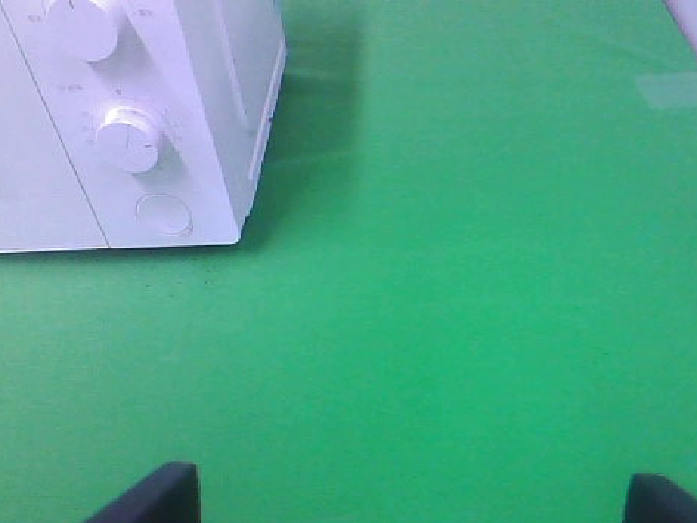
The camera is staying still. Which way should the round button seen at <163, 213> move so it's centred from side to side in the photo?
right
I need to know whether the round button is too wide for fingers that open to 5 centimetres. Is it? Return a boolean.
false
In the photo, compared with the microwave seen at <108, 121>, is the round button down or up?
down
